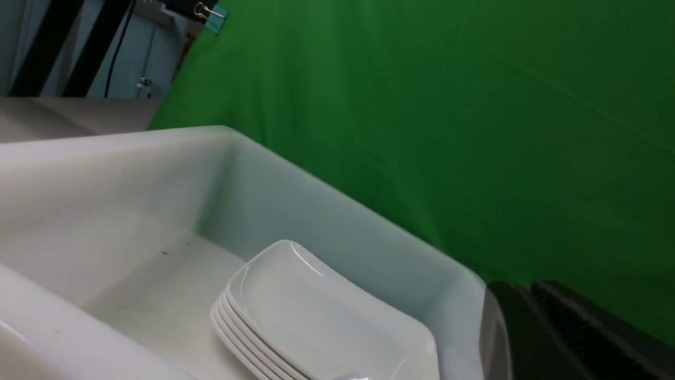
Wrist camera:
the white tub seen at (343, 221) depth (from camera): 630 millimeters
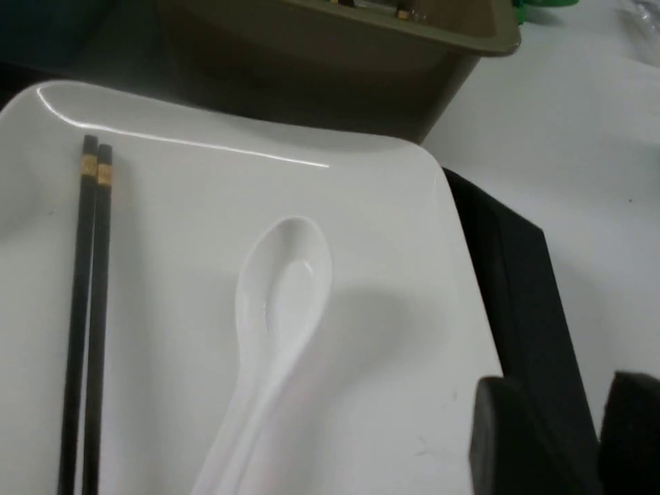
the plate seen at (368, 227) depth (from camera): 351 millimeters
